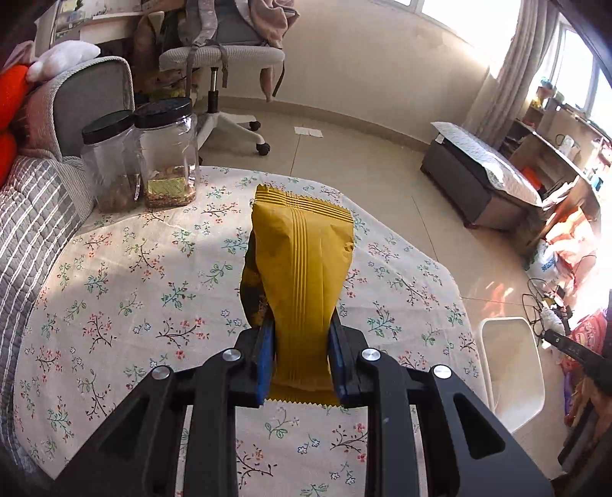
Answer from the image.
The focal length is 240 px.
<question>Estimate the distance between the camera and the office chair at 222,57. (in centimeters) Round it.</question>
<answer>54</answer>
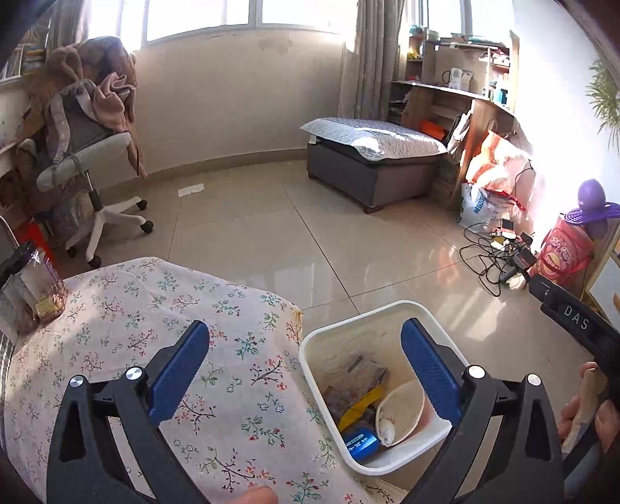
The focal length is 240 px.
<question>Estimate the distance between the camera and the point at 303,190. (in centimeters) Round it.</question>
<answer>128</answer>
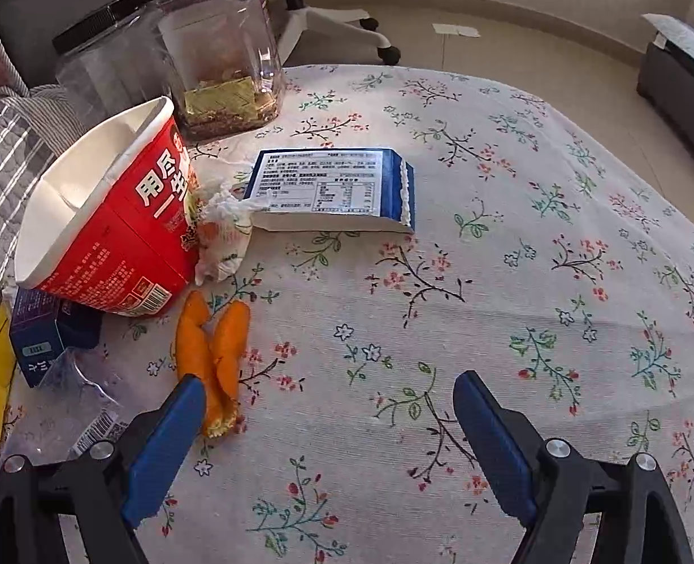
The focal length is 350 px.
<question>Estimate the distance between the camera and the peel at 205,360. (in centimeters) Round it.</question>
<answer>16</answer>
